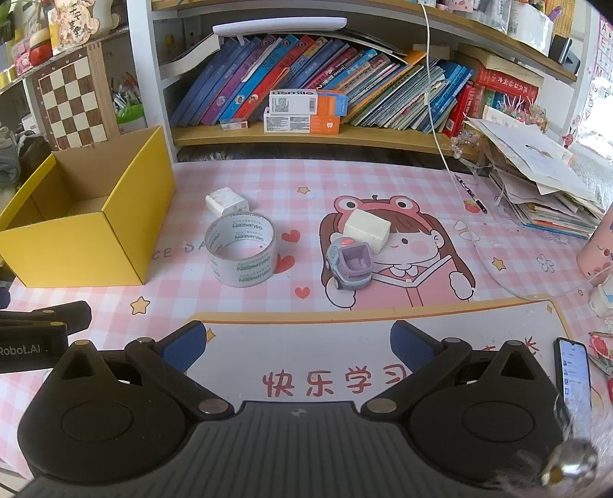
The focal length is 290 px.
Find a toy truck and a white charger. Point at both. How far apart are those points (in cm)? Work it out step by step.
Toy truck: pixel (348, 268), depth ≈ 29.4 cm
White charger: pixel (226, 201), depth ≈ 38.5 cm
Gap in the image plane ≈ 17.5 cm
Depth gap = 38.5 − 29.4 = 9.1 cm
Distance = √(gap in the image plane² + depth gap²) = √(17.5² + 9.1²) = 19.7 cm
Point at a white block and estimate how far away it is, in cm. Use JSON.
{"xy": [366, 228], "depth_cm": 34.9}
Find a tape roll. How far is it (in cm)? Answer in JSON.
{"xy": [241, 249], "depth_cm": 36.0}
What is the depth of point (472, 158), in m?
0.516
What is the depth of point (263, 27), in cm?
33.8
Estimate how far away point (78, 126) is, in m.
0.349
